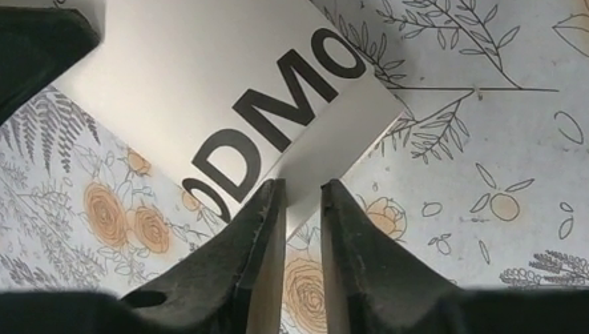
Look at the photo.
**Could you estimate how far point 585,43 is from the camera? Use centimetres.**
Close to 15.2 cm.

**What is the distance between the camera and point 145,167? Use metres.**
It's 0.296 m away.

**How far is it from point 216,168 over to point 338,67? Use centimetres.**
It comes to 4.3 cm.

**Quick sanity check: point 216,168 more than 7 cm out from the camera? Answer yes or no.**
yes

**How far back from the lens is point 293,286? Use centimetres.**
Depth: 25.6 cm.

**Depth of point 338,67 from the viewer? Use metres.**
Its depth is about 0.158 m.

